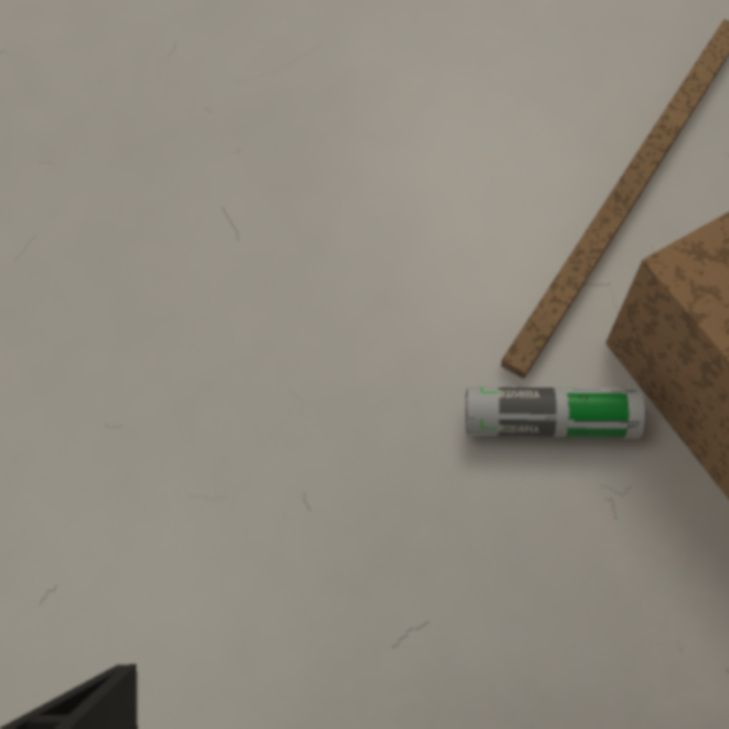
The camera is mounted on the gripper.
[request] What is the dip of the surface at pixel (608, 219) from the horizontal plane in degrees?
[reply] ~0°
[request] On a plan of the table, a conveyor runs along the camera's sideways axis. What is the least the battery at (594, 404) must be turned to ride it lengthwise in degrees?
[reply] ~3°
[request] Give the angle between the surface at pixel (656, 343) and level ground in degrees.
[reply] ~90°
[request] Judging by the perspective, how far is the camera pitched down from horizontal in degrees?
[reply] ~64°
